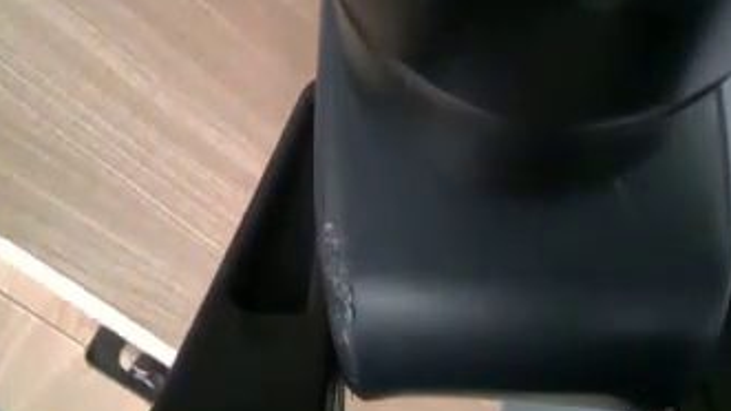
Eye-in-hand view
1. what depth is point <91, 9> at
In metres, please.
~0.439 m.
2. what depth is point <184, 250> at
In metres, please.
~0.423 m.
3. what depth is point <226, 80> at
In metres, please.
~0.475 m.
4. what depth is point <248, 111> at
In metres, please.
~0.476 m.
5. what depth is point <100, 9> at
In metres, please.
~0.443 m.
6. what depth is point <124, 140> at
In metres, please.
~0.424 m.
